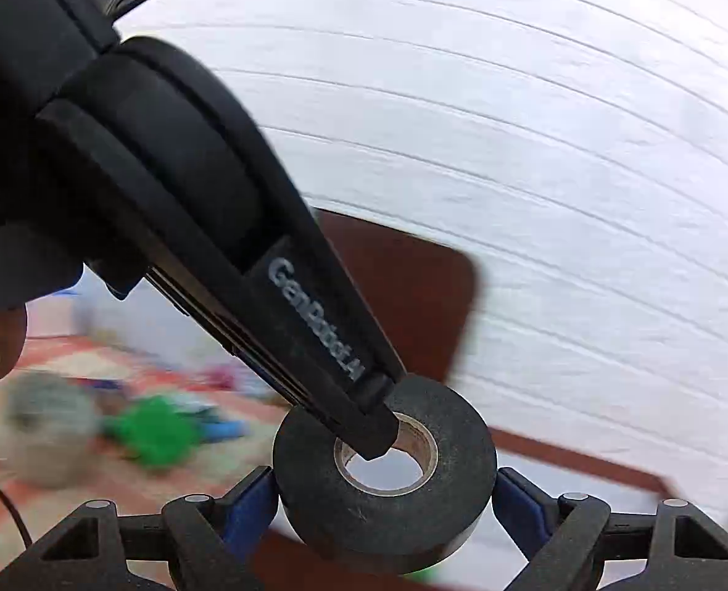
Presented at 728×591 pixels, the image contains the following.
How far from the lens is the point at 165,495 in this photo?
29.3 centimetres

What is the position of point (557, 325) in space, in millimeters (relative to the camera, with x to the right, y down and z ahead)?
(231, 31, 514)

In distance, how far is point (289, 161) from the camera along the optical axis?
0.57 meters

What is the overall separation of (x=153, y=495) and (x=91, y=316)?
1.387ft

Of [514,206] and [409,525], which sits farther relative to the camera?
[514,206]

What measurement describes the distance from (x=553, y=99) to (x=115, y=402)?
1.951ft

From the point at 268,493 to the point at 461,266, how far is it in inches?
17.08

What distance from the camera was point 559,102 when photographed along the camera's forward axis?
50.1 centimetres

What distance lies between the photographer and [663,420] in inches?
19.07

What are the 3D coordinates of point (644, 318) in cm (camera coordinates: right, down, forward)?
(34.5, 1.8, 48.9)

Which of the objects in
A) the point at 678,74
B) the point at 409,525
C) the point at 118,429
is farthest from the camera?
the point at 678,74

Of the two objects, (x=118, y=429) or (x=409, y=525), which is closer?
(x=409, y=525)

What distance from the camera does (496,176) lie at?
0.52 m

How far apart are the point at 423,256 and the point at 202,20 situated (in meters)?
0.52

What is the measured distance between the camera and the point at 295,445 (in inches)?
4.95

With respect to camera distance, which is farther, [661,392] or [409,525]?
[661,392]

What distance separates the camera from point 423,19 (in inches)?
20.83

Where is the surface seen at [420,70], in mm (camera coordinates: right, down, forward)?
(67, -293, 534)

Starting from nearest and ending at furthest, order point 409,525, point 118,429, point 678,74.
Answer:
point 409,525 → point 118,429 → point 678,74

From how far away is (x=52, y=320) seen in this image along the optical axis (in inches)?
21.00

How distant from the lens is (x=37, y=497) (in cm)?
23.3

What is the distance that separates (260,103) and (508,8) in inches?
14.07

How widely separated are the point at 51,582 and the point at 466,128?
22.33 inches
